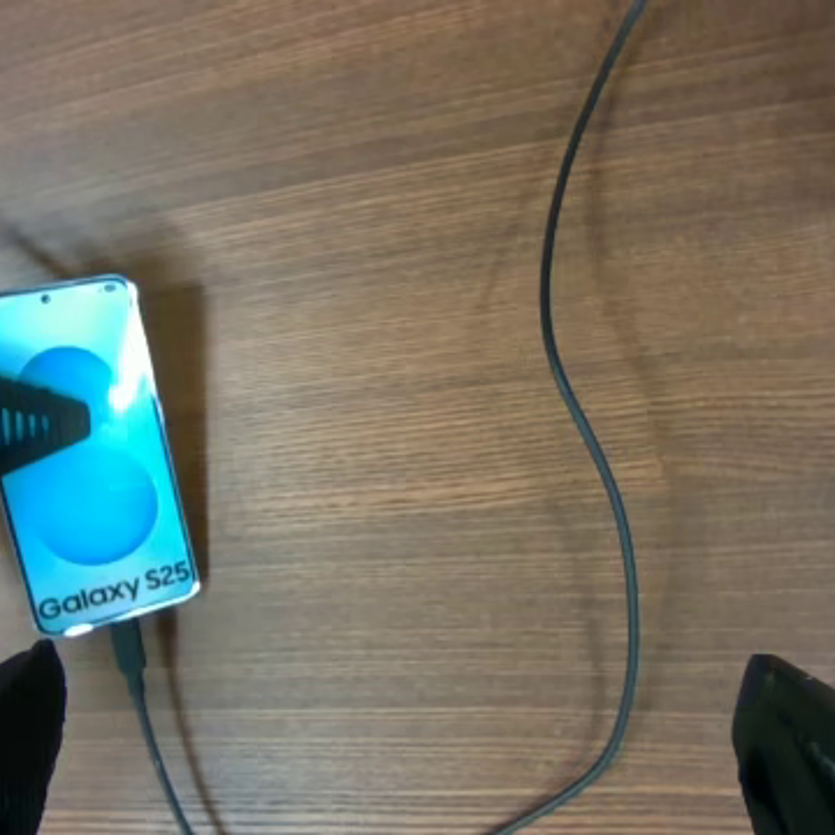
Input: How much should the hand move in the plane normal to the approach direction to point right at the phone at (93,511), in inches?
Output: 5.1 inches left and 3.8 inches down
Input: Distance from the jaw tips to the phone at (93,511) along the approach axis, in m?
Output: 0.195 metres
